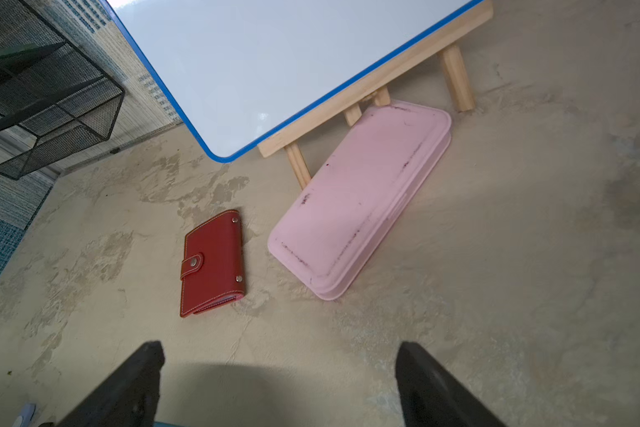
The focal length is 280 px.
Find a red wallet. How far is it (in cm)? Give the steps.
Position in the image: (213, 272)
Edge pixels: (207, 220), (213, 307)
Span in the image = √((213 − 207)² + (307 − 220)²) = 87 px
True span ≈ 10.4 cm
Depth = focal length × true span ÷ span in the image = 280 × 10.4 ÷ 87 = 33.5 cm
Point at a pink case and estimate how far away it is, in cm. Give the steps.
Position in the image: (332, 229)
Edge pixels: (297, 276), (420, 106)
Span in the image = √((420 − 297)² + (276 − 106)²) = 210 px
True span ≈ 19.8 cm
Depth = focal length × true span ÷ span in the image = 280 × 19.8 ÷ 210 = 26.4 cm
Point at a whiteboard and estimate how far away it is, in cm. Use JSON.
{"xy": [251, 33], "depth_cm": 24.4}
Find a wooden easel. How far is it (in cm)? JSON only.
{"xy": [440, 42], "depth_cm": 23.8}
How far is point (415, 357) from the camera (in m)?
0.085
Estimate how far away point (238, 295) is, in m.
0.298
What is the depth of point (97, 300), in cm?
41.6
